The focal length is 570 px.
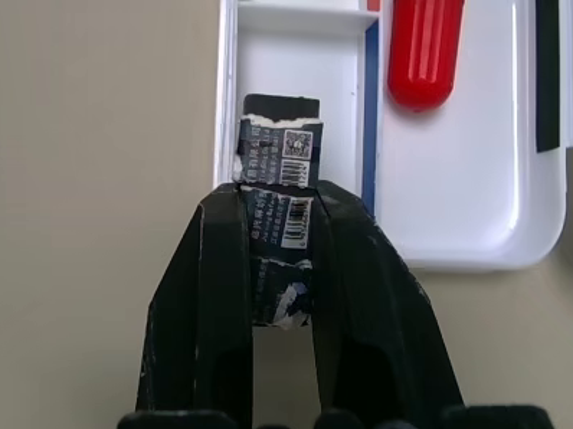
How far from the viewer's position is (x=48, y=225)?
0.14 meters

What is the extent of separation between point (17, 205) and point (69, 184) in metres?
0.01

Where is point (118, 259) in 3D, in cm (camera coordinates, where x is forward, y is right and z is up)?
(14.1, -4.3, -1.1)

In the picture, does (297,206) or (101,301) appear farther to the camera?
(101,301)

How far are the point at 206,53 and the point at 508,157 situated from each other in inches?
3.37

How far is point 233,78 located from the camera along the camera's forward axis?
14.5 cm

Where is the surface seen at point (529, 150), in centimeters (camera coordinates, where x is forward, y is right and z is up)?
(15.7, 6.5, 1.7)

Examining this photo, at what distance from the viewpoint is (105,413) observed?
0.14m

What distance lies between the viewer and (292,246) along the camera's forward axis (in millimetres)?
110

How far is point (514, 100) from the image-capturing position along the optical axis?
15.8cm

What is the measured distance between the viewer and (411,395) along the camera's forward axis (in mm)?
74

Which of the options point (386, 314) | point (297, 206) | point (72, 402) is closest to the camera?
point (386, 314)

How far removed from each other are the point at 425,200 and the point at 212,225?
0.07 metres

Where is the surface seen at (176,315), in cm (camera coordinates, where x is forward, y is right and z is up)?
(8.5, -1.7, -1.5)

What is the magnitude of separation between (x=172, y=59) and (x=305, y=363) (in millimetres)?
87

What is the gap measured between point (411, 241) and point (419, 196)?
1.2cm

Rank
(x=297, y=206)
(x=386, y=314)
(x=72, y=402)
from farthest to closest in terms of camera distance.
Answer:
(x=72, y=402)
(x=297, y=206)
(x=386, y=314)

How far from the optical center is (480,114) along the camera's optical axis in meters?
0.16

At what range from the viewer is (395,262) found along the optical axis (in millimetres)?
94

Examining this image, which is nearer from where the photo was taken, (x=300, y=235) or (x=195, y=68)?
(x=300, y=235)

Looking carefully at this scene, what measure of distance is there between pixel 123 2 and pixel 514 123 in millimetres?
110

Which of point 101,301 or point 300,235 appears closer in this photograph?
point 300,235

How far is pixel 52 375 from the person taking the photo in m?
0.14
